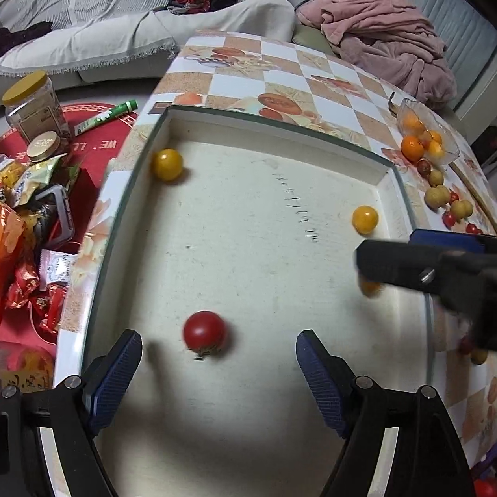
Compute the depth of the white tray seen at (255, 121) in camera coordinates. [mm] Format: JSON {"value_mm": 163}
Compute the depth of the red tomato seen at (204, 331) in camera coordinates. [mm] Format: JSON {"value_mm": 111}
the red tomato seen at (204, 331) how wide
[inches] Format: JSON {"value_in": 0.9}
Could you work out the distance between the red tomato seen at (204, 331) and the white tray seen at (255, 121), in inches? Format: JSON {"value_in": 6.2}
